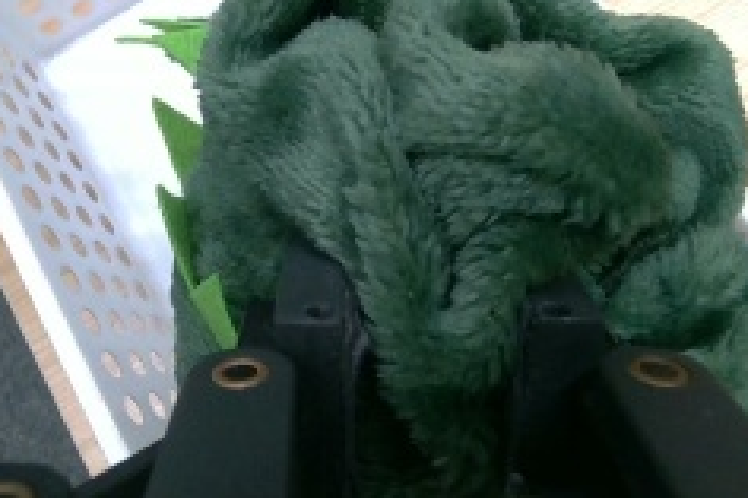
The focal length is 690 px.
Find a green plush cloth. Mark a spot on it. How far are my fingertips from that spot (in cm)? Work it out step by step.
Where the fingertips would meet: at (398, 271), depth: about 11.4 cm
Green plush cloth: at (480, 131), depth: about 7.6 cm
Forward = object depth - fingertip depth = 7.6 - 11.4 = -3.8 cm
Right of the fingertips: about 0.6 cm
Down from the fingertips: about -1.8 cm
Distance = sqrt(forward^2 + right^2 + down^2) = sqrt((-3.8)^2 + 0.6^2 + (-1.8)^2) = 4.2 cm
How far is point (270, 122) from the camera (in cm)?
8.7
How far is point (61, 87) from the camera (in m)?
0.277
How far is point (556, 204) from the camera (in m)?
0.081
